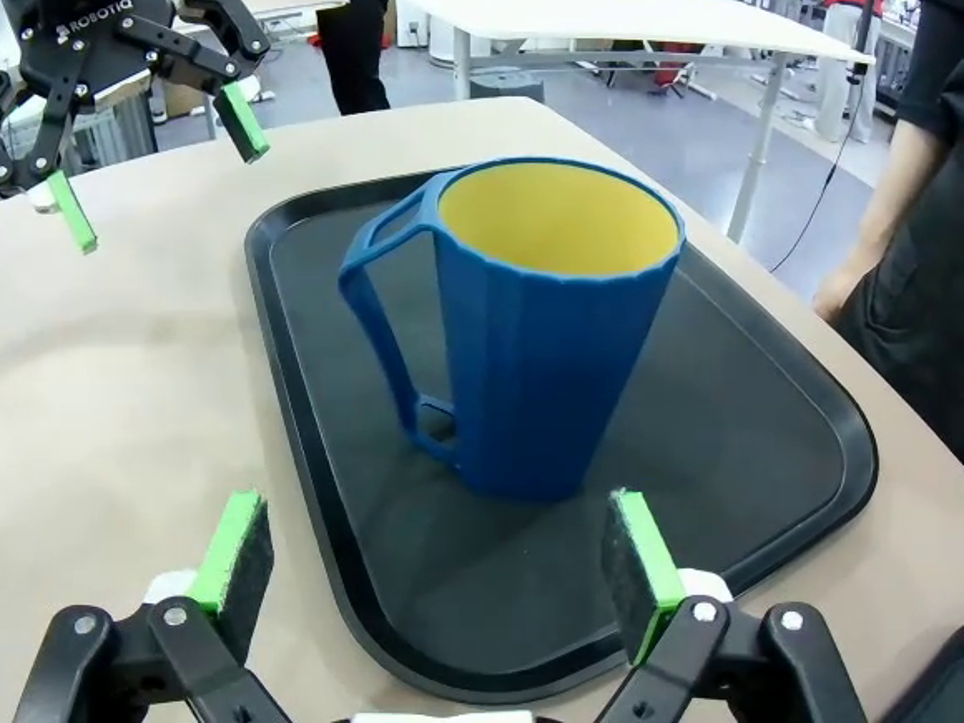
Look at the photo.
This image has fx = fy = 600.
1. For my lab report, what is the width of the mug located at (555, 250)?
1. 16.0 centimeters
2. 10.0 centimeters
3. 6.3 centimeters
2
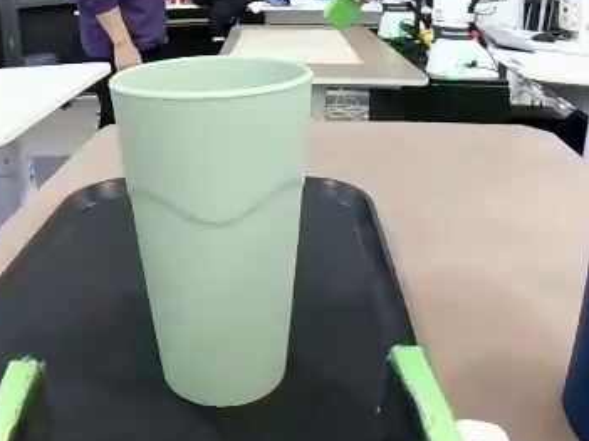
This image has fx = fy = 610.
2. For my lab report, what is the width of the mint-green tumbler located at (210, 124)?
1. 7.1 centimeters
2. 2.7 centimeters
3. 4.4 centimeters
1
